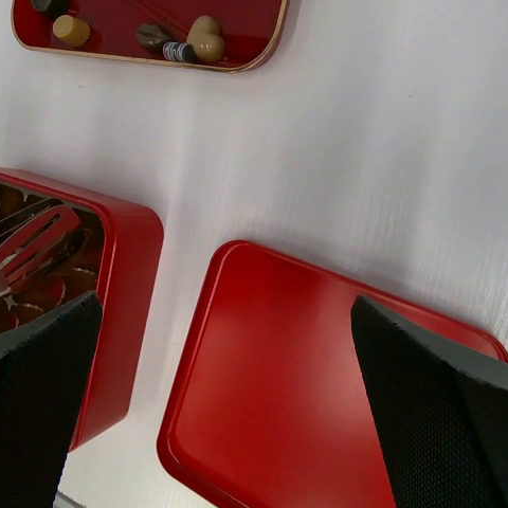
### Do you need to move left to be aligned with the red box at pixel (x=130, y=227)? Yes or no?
Yes

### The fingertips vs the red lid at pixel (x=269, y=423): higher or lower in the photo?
Higher

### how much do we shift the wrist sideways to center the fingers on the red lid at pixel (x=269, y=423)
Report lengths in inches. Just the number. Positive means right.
+1.1

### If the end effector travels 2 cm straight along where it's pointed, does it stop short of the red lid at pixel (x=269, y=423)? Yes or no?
No

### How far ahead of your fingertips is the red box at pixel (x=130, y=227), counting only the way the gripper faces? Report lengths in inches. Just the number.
4.3

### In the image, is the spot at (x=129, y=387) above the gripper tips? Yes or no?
No

